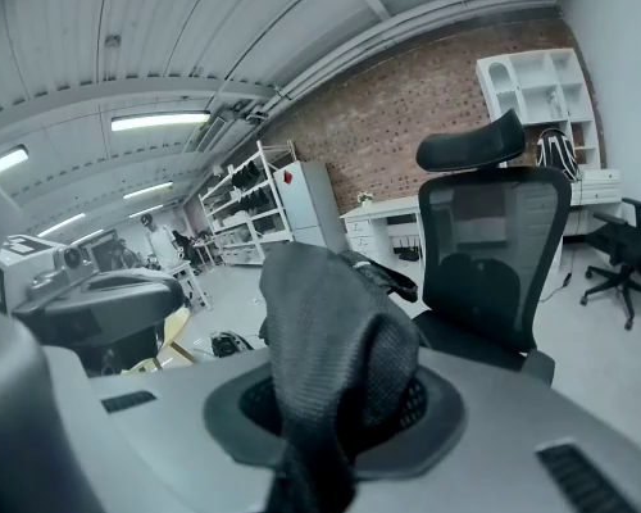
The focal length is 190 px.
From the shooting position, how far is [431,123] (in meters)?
1.55

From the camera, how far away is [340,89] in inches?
74.60

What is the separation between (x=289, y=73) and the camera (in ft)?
6.59

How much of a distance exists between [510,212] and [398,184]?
186.7cm

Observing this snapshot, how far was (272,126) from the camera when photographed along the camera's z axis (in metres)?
2.77

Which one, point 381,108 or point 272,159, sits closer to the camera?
point 381,108

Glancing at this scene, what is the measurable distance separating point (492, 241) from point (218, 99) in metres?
3.32

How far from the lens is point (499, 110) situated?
0.94 m

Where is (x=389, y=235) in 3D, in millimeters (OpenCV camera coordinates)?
(860, -261, 2321)

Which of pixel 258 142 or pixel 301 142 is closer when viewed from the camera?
pixel 258 142

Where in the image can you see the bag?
(318, 340)

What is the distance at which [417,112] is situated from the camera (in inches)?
61.62

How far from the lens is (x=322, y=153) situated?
8.152 ft

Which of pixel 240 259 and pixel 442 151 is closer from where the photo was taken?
pixel 442 151

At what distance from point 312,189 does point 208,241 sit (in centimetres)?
443.6

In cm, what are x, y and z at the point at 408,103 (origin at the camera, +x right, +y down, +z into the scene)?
(90.9, -162.1, 157.0)

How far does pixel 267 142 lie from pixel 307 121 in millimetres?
953

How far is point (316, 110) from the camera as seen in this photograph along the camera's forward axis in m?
2.23
